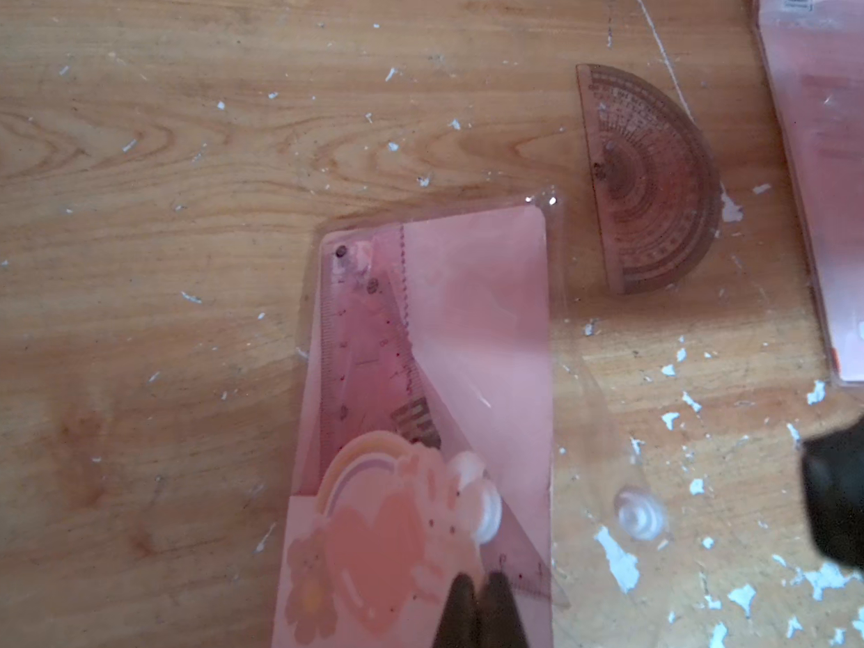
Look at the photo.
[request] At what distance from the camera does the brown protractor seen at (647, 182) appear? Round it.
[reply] 19 cm
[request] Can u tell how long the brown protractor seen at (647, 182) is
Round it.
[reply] 9 cm
